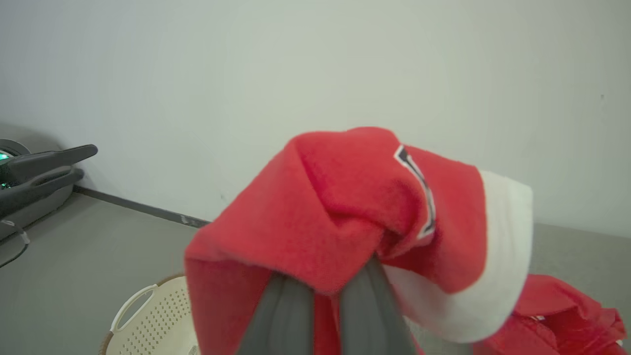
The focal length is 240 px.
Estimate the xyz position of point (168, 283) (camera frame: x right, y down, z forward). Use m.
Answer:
(-0.332, 0.243, 0.544)

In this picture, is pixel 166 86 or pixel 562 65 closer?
pixel 562 65

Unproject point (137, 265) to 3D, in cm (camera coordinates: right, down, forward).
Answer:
(-54.6, 27.5, 73.3)

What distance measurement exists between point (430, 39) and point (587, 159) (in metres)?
0.335

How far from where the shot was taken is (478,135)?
1.446ft

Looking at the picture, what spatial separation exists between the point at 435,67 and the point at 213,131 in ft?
1.778

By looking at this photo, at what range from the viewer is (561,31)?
1.089ft

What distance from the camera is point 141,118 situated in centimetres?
73.2

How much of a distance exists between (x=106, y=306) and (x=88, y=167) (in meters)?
0.629

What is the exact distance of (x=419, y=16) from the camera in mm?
386

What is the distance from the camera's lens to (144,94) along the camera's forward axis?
682 mm

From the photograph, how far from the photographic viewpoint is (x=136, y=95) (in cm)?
69.5

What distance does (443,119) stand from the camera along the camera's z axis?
0.448 meters

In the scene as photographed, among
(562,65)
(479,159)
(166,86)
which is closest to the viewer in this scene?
(562,65)

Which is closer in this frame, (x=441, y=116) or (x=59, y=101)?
(x=441, y=116)

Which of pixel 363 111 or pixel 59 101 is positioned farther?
pixel 59 101

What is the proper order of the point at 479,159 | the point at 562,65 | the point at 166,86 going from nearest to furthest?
the point at 562,65
the point at 479,159
the point at 166,86

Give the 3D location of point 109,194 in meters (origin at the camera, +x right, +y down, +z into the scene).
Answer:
(-0.861, 0.076, 0.996)

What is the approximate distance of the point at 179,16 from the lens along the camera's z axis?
530 mm

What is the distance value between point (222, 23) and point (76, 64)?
58.0cm

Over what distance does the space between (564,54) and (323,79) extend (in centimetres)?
38.1

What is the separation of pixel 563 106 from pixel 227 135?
68.3cm

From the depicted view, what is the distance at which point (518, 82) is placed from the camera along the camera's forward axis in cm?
38.1
